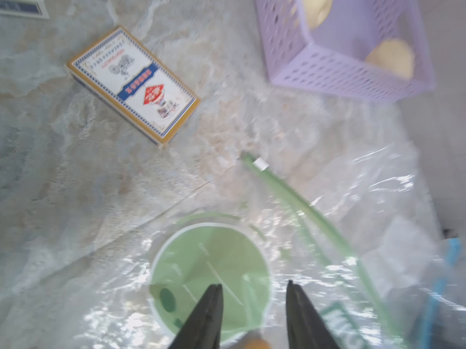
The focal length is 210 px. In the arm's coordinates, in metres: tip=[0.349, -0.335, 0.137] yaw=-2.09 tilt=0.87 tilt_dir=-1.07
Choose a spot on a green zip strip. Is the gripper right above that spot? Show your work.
Green zip strip: pixel (282, 190)
Going straight down, the gripper lands at: (190, 259)
Gap right in the picture ~ 0.110 m
Gap up in the picture ~ 0.068 m
Picture right, in the arm's axes = (cos(yaw), sin(yaw)) = (cos(-2.09), sin(-2.09)) = (-0.496, -0.868)
Picture up, in the arm's axes = (-sin(yaw), cos(yaw)) = (0.868, -0.496)
Move = gap right * picture right + gap up * picture up = 0.110 * (-0.496, -0.868) + 0.068 * (0.868, -0.496) = (0.004, -0.129) m
Target = tip + move = (0.349, -0.335) + (0.004, -0.129) = (0.353, -0.464) m
Length of the move = sqrt(0.004**2 + (-0.129)**2) = 0.129 m
Lined up (within 0.02 m)? 0.129 >= 0.02, so no
